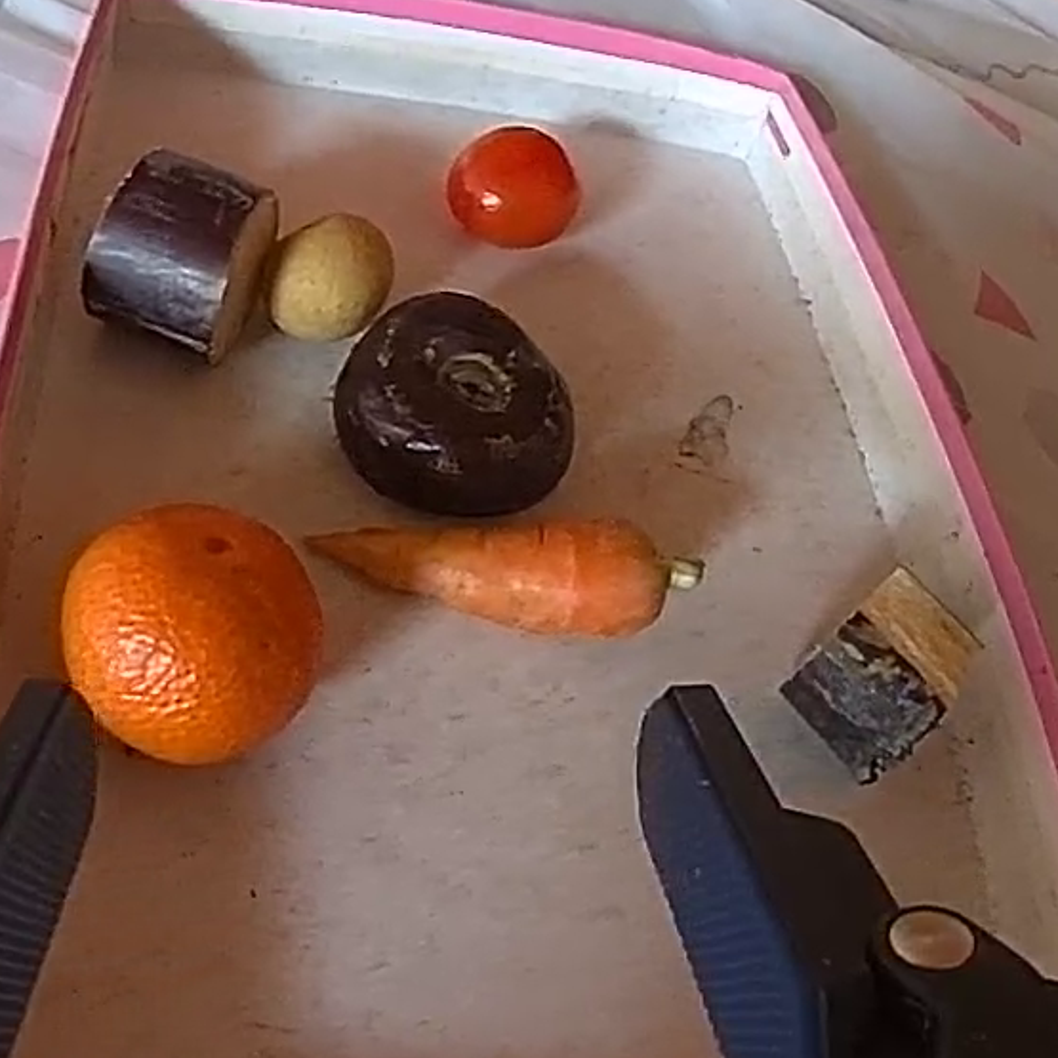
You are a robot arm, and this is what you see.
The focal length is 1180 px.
If the gripper drifted off the small yellowish fruit at column 328, row 277 and ended up over the carrot at column 500, row 576, which way did it drift, right or left? Right
Sliding the small brown block at column 875, row 668 straight sideways in the image until it meets the tomato at column 513, row 185, which direction would it travel: left or right? Left
If the items were listed from top to bottom as they appear in the image, would the tomato at column 513, row 185 come before the carrot at column 500, row 576? Yes
Of two statements, 'the pink-rimmed tray at column 1024, row 660 is left of the centre' and 'the pink-rimmed tray at column 1024, row 660 is right of the centre', which is false, the first or the second? The first
If columns are counted from the image's right edge, is the dark round fruit at column 456, row 405's column number minus the small brown block at column 875, row 668's negative or positive? Positive
